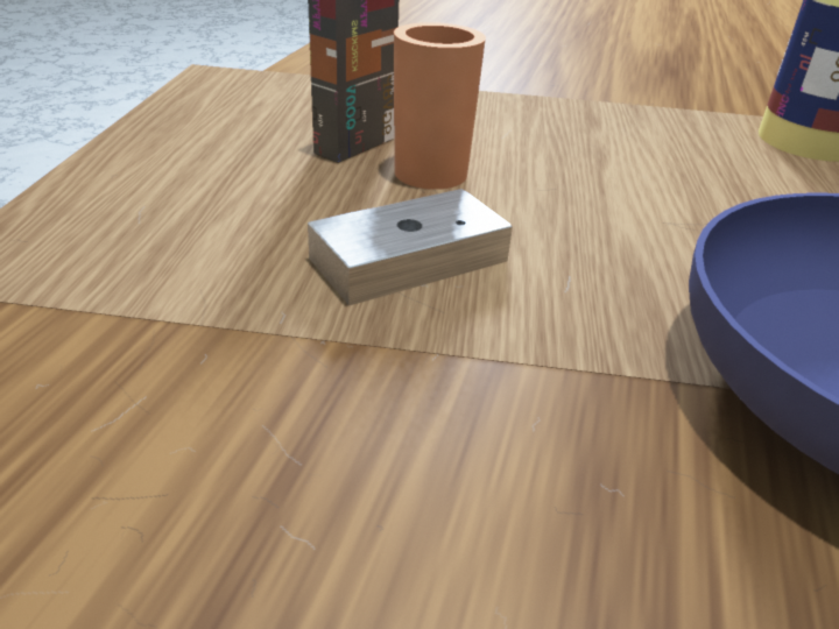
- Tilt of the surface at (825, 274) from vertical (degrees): 51
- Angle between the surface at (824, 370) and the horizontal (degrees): 0
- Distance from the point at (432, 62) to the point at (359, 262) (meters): 0.098
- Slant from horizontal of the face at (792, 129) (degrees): 90
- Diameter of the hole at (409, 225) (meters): 0.009
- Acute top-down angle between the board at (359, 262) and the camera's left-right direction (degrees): 30
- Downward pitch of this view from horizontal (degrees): 36
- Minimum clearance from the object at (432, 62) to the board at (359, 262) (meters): 0.030
